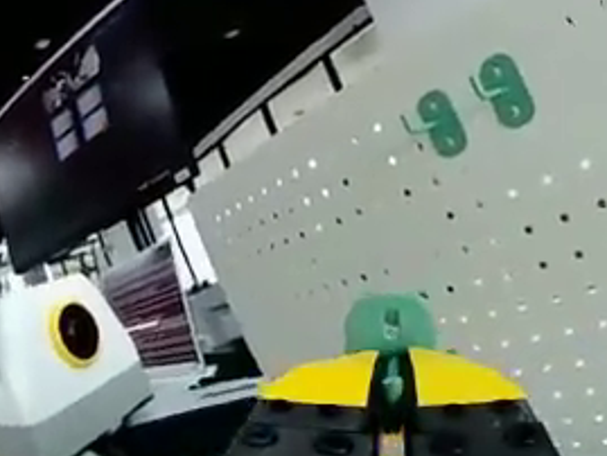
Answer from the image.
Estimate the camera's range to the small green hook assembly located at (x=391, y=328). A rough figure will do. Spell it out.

thirteen centimetres

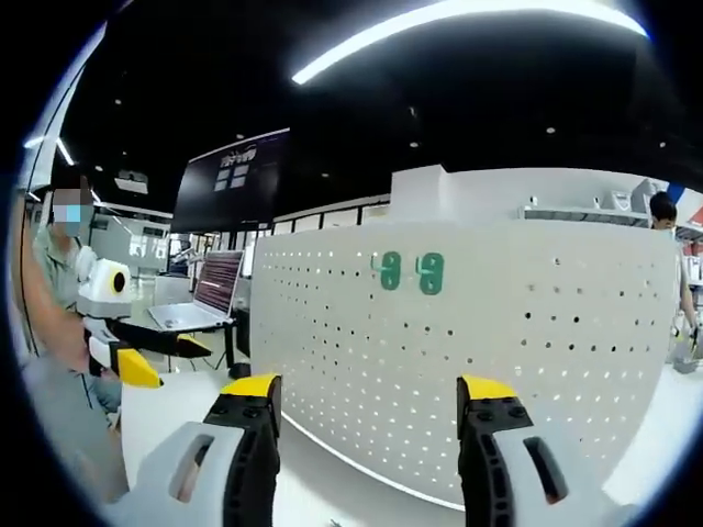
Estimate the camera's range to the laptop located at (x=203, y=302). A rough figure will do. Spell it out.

seventy-six centimetres

